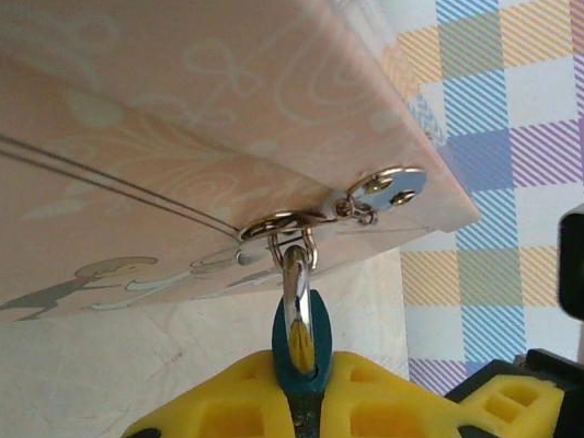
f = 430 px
The distance separating point [396, 431] and the padlock at [298, 345] is roughly 21 millimetres.
Judging by eye, point [376, 343] is 499 millimetres from the camera.
In this photo, of the padlock at [298, 345] and point [540, 125], the more distant one is point [540, 125].
Between point [16, 407] and point [487, 278], the one closer to the camera is point [16, 407].
The scene depth at point [516, 151] is 617 millimetres.
Taking depth into account, point [516, 151] and point [376, 343] are 356 millimetres apart.
From the lens, point [547, 345] is about 611 millimetres away.
A string stretched from point [547, 345] to point [540, 125] would measure 320 millimetres.
